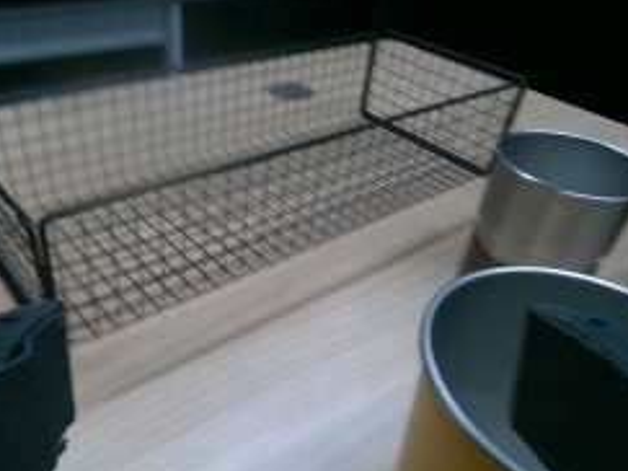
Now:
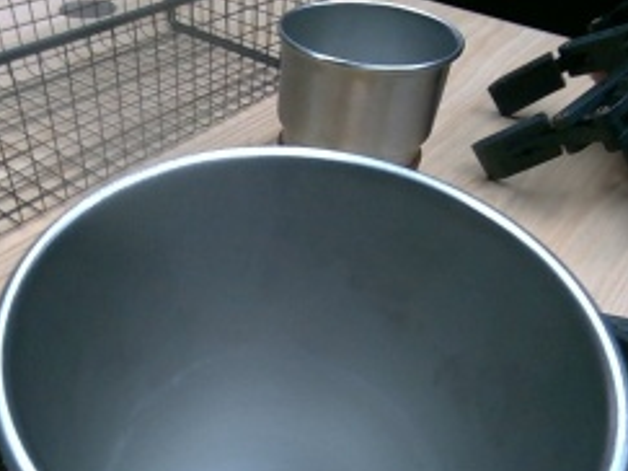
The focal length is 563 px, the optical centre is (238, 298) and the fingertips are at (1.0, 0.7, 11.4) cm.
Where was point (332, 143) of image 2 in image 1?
[525, 246]
